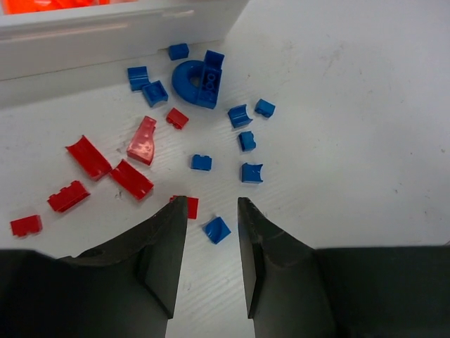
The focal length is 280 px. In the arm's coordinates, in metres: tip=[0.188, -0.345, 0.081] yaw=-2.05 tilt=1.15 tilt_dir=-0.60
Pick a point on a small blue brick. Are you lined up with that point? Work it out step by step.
Small blue brick: pixel (216, 229)
Spot straight below the gripper: (195, 214)
Gap right in the picture ≈ 0.017 m
Gap up in the picture ≈ -0.010 m
Picture right, in the arm's axes = (cos(yaw), sin(yaw)) = (cos(-2.05), sin(-2.05)) = (-0.461, -0.887)
Picture up, in the arm's axes = (-sin(yaw), cos(yaw)) = (0.887, -0.461)
Move = gap right × picture right + gap up × picture up = 0.017 × (-0.461, -0.887) + (-0.010) × (0.887, -0.461) = (-0.017, -0.010) m
New position = tip + move = (0.188, -0.345) + (-0.017, -0.010) = (0.171, -0.355) m
Distance to move = √((-0.017)² + (-0.010)²) = 0.01972 m
Lined up (within 0.02 m)? 0.01972 < 0.02, so yes
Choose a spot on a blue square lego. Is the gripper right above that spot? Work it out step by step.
Blue square lego: pixel (155, 93)
Spot straight below the gripper: (195, 214)
Gap right in the picture ≈ -0.036 m
Gap up in the picture ≈ 0.098 m
Picture right, in the arm's axes = (cos(yaw), sin(yaw)) = (cos(-2.05), sin(-2.05)) = (-0.461, -0.887)
Picture up, in the arm's axes = (-sin(yaw), cos(yaw)) = (0.887, -0.461)
Move = gap right × picture right + gap up × picture up = -0.036 × (-0.461, -0.887) + 0.098 × (0.887, -0.461) = (0.104, -0.013) m
New position = tip + move = (0.188, -0.345) + (0.104, -0.013) = (0.292, -0.358) m
Distance to move = √(0.104² + (-0.013)²) = 0.105 m
Lined up (within 0.02 m)? 0.105 ≥ 0.02, so no
